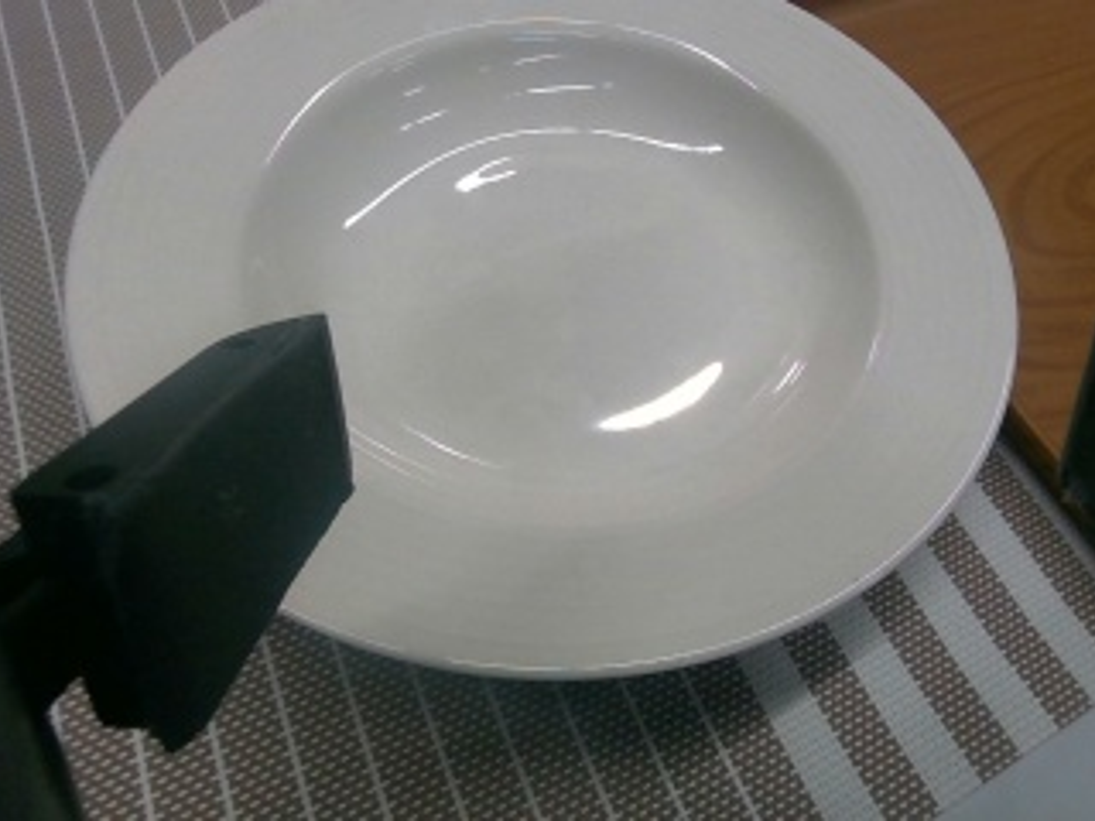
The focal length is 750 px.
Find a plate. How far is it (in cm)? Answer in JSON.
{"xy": [624, 213], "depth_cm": 21.0}
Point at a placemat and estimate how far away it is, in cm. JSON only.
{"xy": [860, 720], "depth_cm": 16.0}
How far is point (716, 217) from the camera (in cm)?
21.4
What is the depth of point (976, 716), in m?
0.163
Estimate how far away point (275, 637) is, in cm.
15.5
